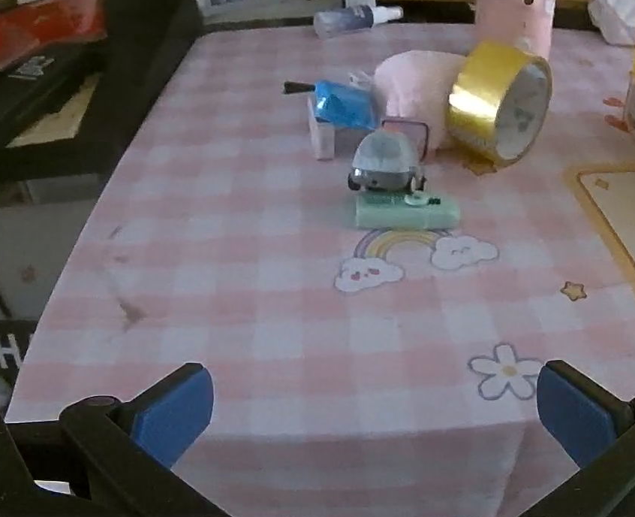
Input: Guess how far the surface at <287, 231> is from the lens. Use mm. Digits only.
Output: 378
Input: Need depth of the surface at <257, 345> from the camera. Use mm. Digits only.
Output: 304
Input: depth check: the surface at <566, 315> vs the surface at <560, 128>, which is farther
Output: surface at <560, 128>
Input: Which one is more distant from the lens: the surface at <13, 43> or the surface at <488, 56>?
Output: surface at <13, 43>
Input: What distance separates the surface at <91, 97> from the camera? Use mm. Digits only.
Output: 531
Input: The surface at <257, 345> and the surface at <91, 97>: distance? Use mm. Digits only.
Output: 370
